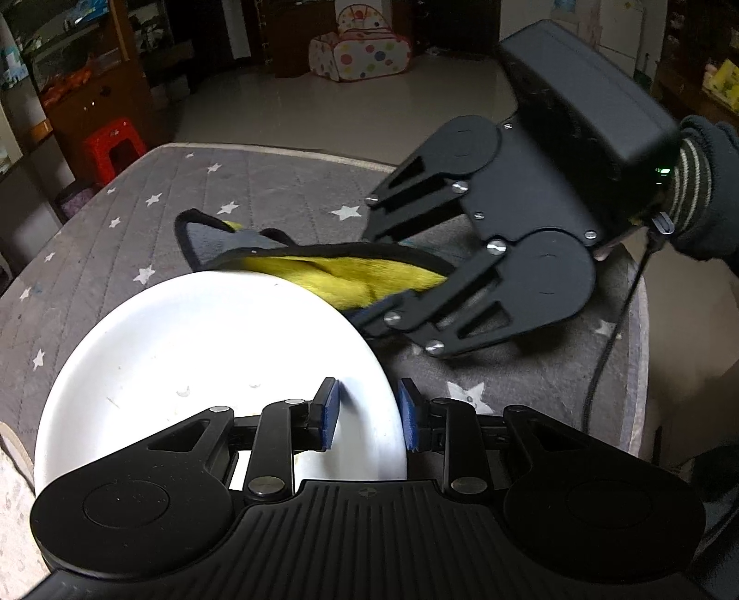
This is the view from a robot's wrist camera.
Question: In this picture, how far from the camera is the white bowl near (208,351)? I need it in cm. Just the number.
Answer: 19.5

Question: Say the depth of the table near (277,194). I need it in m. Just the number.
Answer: 0.325

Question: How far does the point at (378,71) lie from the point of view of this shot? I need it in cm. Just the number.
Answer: 258.0

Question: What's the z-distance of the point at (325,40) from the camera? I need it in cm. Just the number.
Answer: 246.2

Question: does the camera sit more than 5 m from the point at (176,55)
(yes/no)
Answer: no

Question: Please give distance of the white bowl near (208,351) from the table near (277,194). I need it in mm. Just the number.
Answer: 190

